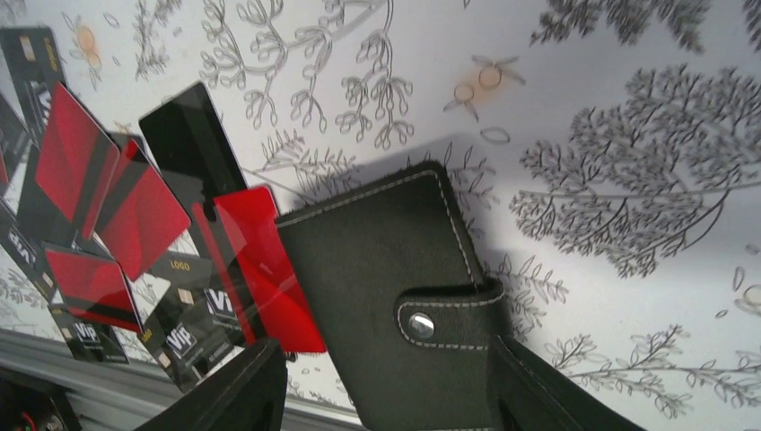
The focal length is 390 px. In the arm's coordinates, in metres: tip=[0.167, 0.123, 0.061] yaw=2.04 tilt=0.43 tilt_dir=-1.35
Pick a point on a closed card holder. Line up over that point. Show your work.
Closed card holder: at (378, 251)
Going straight down, the gripper lands at: (440, 283)
Offset right in the picture ≈ -0.022 m
Offset up in the picture ≈ 0.007 m
Picture right, in the arm's axes = (cos(yaw), sin(yaw)) = (cos(2.04), sin(2.04)) = (-0.452, 0.892)
Picture up, in the arm's axes = (-sin(yaw), cos(yaw)) = (-0.892, -0.452)
Move = offset right × picture right + offset up × picture up = -0.022 × (-0.452, 0.892) + 0.007 × (-0.892, -0.452) = (0.004, -0.023) m
Target = tip + move = (0.167, 0.123) + (0.004, -0.023) = (0.171, 0.100) m
Distance to move = √(0.004² + (-0.023)²) = 0.023 m
Already lined up (within 0.02 m)? 0.023 ≥ 0.02, so no
